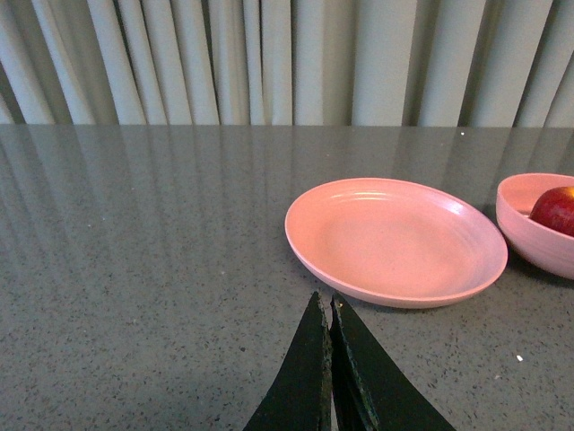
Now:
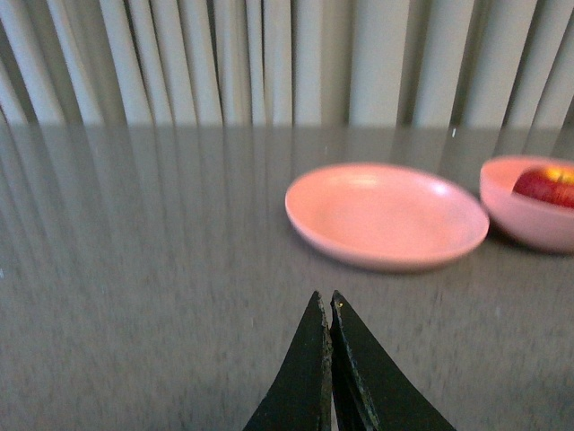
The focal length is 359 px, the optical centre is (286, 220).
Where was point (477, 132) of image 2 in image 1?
[487, 132]
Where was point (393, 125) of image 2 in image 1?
[398, 125]
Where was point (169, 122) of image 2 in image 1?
[162, 122]
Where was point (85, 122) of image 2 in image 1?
[75, 122]
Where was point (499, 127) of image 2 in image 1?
[509, 127]
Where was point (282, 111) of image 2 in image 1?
[281, 110]
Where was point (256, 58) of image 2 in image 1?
[254, 56]
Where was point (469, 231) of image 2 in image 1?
[486, 261]
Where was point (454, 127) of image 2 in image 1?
[462, 127]
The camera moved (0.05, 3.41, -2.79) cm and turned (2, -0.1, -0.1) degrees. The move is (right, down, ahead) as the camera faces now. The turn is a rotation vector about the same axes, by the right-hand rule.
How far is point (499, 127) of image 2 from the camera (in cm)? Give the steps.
Same point in image 1: (509, 127)
Lens distortion: small
With the camera's turn undone = (509, 127) rotated by (-2, 0.1, 0.1) degrees = (508, 141)
Disparity in y = 141 − 127 = 14 px
Pixels from centre = 141 − 220 = -79 px
Depth = (focal length × move down − pixels from centre × move ahead) ÷ disparity = (359 × 3.41 − (-79) × (-2.79)) ÷ 14 = (1224.19 − 220.41) ÷ 14 = 1003.78 ÷ 14 = 71.7 cm
